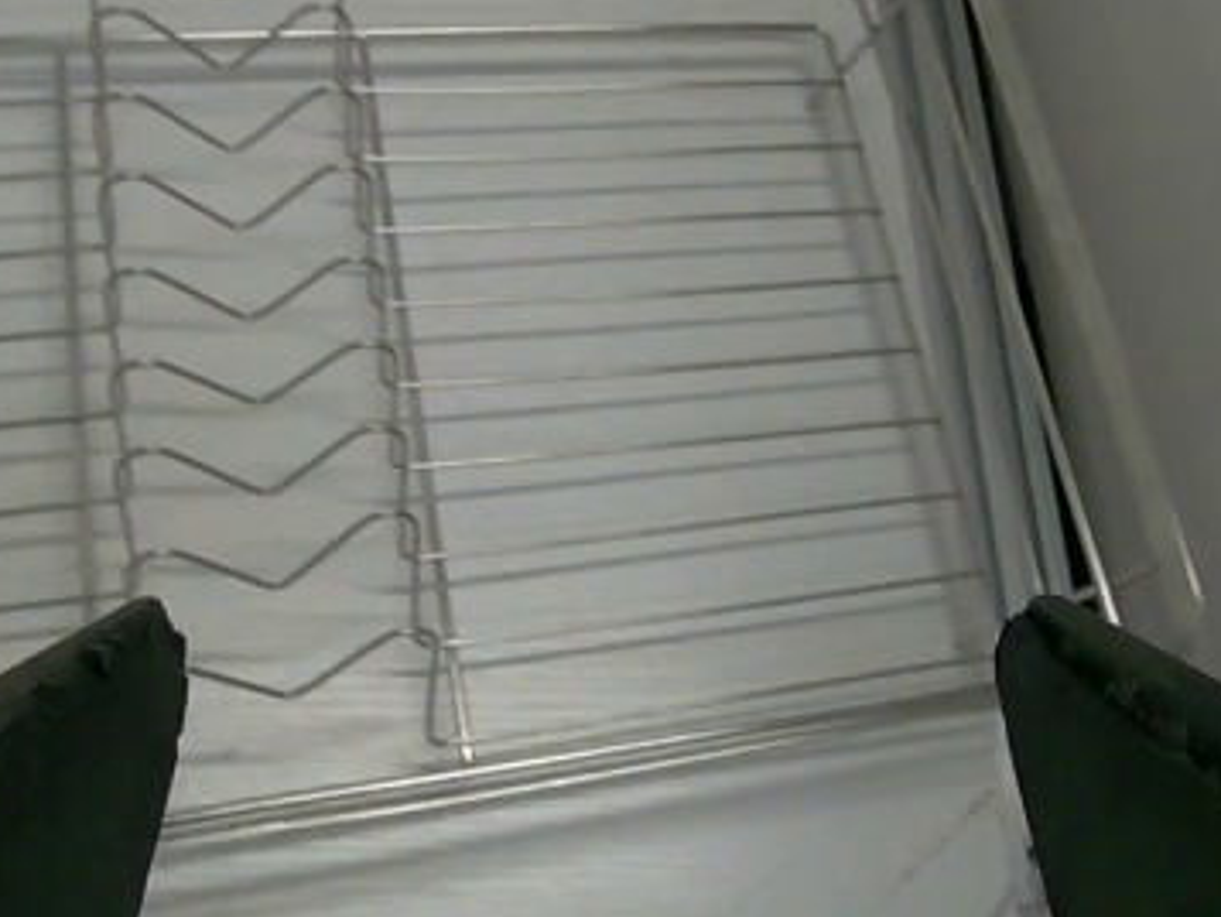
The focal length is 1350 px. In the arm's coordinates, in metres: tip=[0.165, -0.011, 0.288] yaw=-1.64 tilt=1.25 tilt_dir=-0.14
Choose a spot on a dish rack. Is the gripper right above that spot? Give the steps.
Dish rack: at (442, 265)
Going straight down, the gripper lands at: (389, 857)
Gap right in the image ≈ 0.010 m
Gap up in the image ≈ 0.209 m
Image right, in the arm's axes = (cos(yaw), sin(yaw)) = (cos(-1.64), sin(-1.64)) = (-0.069, -0.998)
Image up, in the arm's axes = (-sin(yaw), cos(yaw)) = (0.998, -0.069)
Move = gap right × image right + gap up × image up = 0.010 × (-0.069, -0.998) + 0.209 × (0.998, -0.069) = (0.208, -0.024) m
Target = tip + move = (0.165, -0.011) + (0.208, -0.024) = (0.373, -0.035) m
Length of the move = √(0.208² + (-0.024)²) = 0.209 m
Lined up (within 0.02 m)? 0.209 ≥ 0.02, so no
